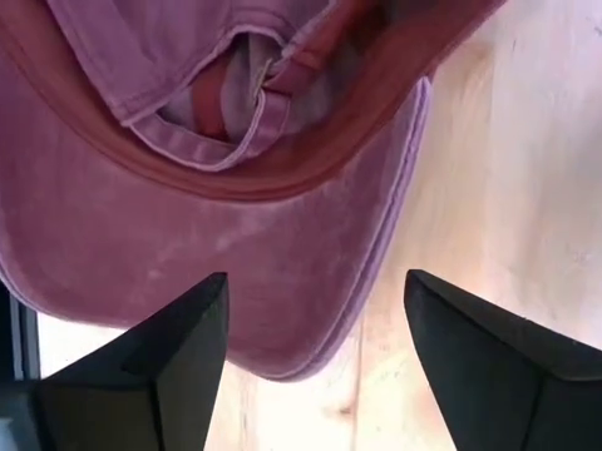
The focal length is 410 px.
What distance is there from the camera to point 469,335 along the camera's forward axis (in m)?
0.08

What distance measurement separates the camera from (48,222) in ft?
0.54

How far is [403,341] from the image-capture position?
0.17 m

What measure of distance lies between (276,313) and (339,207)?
0.05 m

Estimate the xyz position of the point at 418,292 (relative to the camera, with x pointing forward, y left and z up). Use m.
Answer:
(0.097, -0.028, -0.016)

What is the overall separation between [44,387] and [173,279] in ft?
0.49

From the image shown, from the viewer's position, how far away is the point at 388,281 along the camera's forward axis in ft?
0.55

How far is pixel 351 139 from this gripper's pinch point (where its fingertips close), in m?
0.06

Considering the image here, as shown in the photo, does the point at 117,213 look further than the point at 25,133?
Yes

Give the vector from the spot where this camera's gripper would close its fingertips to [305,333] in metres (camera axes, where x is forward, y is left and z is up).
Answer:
(0.046, 0.005, -0.023)

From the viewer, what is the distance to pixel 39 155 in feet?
0.51

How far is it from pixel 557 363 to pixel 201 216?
0.476 feet

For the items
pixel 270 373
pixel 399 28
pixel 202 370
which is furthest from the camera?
pixel 270 373

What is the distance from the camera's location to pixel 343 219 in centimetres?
14.8

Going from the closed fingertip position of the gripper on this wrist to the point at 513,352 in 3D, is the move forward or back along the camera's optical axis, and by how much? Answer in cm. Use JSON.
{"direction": "back", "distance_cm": 4.4}

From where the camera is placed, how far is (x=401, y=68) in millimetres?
128

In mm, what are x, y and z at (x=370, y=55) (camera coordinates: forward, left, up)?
(143, -24, 59)

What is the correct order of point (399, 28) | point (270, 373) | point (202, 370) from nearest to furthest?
point (202, 370) → point (399, 28) → point (270, 373)

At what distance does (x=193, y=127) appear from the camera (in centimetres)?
17.2

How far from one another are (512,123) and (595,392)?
121 mm

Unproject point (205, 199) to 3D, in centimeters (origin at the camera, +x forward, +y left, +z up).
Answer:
(17.7, 4.2, 1.1)

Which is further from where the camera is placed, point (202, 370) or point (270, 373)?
point (270, 373)

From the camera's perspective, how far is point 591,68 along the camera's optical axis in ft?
0.46

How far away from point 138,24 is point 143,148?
0.05 meters

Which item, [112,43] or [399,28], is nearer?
[399,28]

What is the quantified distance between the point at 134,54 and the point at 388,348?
16.2 centimetres

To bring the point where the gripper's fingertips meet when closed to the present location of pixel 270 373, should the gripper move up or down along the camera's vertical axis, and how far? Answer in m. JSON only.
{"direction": "down", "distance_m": 0.039}
